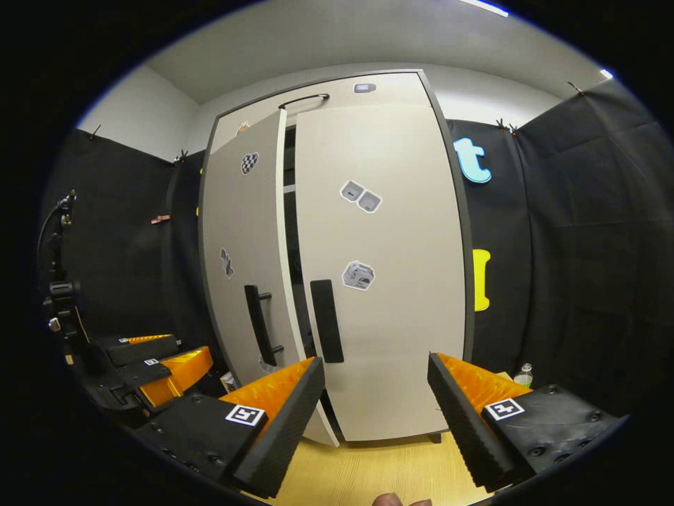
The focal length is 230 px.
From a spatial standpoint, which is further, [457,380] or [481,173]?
[481,173]

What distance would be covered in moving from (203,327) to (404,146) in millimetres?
922

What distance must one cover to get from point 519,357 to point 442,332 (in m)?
1.121

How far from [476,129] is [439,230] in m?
1.080

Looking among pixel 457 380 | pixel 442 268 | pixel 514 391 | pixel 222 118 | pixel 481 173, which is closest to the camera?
pixel 514 391

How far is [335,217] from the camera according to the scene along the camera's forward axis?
1.165ft

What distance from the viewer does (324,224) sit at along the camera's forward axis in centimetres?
35.8

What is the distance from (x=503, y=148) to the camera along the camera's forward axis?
0.846m

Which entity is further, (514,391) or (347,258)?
(347,258)

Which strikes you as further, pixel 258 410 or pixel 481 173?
pixel 481 173

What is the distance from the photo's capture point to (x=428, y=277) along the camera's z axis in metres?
0.333

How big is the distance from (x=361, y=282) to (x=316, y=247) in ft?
0.310

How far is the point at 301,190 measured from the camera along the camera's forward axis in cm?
36.4

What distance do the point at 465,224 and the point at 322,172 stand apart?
25.8 centimetres

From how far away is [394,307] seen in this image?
1.123ft

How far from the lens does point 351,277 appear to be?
13.85 inches

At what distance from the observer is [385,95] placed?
0.345 m

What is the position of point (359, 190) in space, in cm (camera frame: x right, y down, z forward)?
(3.4, -11.5, 34.9)

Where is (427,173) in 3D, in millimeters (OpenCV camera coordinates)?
(145, -152, 331)

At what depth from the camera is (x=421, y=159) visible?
0.332 m

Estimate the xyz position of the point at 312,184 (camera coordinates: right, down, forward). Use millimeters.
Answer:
(-44, -130, 362)

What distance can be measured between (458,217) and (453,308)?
0.173 metres

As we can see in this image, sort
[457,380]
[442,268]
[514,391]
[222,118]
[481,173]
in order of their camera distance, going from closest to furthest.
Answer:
[514,391] < [457,380] < [442,268] < [222,118] < [481,173]
